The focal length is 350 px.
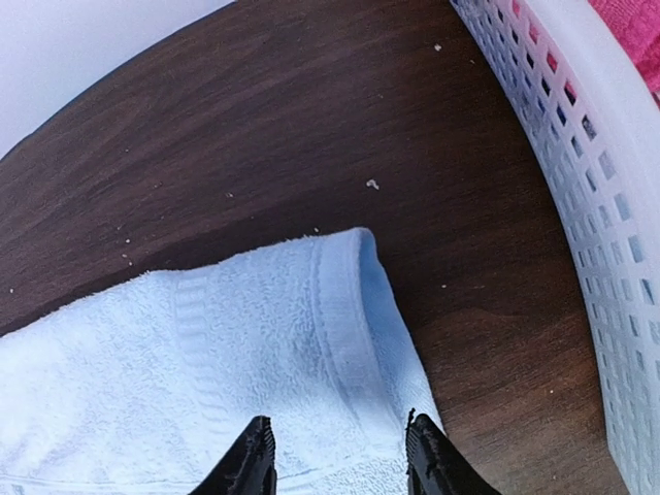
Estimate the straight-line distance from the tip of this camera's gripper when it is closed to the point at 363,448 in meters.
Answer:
0.040

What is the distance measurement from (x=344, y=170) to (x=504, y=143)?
3.05 inches

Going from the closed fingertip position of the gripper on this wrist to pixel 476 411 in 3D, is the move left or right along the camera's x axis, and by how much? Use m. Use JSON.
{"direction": "right", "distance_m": 0.059}

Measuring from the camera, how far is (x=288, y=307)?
0.116 meters

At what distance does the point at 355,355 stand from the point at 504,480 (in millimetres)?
102

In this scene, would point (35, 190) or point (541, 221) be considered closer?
point (541, 221)

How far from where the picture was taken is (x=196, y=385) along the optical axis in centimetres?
13.3

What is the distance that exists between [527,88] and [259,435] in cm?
14.0

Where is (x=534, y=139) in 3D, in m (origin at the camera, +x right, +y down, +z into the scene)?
(0.085, -0.045, 0.128)

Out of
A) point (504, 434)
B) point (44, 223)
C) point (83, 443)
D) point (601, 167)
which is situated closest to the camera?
point (601, 167)

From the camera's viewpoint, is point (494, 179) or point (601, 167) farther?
point (494, 179)

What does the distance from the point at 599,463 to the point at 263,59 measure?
27.9cm

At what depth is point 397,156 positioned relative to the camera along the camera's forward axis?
0.508ft

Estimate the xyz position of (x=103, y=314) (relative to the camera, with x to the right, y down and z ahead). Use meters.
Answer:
(-0.124, 0.037, 0.157)

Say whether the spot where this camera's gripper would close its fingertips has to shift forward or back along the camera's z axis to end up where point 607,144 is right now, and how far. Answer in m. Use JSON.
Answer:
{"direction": "back", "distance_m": 0.032}

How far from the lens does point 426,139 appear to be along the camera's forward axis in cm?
15.4

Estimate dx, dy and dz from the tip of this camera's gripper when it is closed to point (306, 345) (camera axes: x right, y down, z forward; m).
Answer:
(-0.011, -0.021, 0.020)

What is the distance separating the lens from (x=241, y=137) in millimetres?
171

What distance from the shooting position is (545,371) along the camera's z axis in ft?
0.418

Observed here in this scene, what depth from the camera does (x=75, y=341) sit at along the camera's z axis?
0.165 meters

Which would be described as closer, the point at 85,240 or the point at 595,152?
the point at 595,152

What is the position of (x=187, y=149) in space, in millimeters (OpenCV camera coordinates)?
(-81, -53, 176)

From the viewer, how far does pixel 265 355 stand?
4.63 inches

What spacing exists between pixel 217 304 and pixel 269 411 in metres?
0.046

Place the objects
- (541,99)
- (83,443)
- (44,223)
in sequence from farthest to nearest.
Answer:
(44,223), (83,443), (541,99)

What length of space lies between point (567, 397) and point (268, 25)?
25.7cm

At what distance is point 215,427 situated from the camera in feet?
0.439
